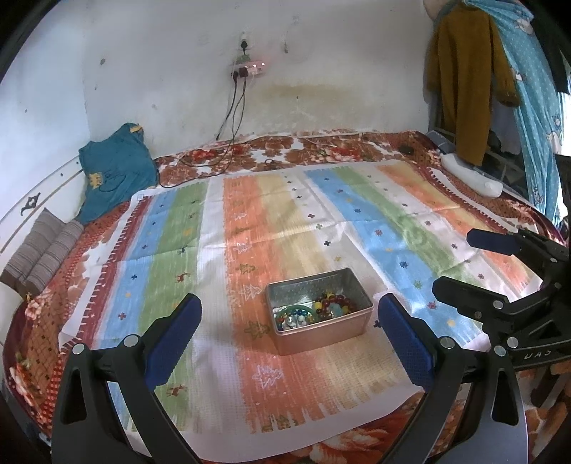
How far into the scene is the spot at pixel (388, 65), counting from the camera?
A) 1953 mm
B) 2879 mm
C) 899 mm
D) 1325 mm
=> C)
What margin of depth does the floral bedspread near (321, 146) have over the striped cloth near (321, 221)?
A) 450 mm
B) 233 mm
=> A)
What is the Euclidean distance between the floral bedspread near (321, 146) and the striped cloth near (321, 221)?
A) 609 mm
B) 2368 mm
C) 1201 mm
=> A)
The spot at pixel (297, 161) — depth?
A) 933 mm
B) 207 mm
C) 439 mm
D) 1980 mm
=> A)
